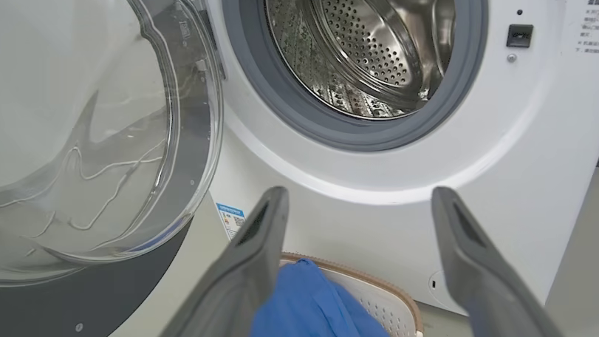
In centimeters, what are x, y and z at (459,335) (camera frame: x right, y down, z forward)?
(27.1, 28.6, 58.3)

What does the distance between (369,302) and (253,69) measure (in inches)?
15.46

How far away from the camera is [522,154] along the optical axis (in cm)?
37.9

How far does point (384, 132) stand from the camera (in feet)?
1.593

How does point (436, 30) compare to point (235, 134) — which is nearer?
point (235, 134)

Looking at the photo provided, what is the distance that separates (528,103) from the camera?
0.362 meters

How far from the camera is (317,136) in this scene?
54.9 centimetres

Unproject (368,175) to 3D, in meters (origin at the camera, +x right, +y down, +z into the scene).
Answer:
(0.102, 0.010, 0.535)

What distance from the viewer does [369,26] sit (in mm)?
803

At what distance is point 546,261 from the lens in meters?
0.440

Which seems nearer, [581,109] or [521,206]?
[581,109]

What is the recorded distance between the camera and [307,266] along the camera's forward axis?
55.8 centimetres

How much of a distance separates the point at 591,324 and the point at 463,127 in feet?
1.501

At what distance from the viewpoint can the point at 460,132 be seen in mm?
426

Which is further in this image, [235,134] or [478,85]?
[235,134]

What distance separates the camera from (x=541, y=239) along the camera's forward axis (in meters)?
0.425

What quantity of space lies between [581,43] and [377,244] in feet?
1.298

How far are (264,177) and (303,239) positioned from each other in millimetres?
143

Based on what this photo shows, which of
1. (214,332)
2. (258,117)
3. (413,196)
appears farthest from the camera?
(258,117)

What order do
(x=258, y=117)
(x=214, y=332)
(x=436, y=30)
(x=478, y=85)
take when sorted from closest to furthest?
(x=214, y=332), (x=478, y=85), (x=258, y=117), (x=436, y=30)

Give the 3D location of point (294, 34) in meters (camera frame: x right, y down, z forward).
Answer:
(-0.010, -0.287, 0.796)

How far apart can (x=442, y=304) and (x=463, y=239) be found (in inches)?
23.10

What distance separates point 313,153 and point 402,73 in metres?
0.383
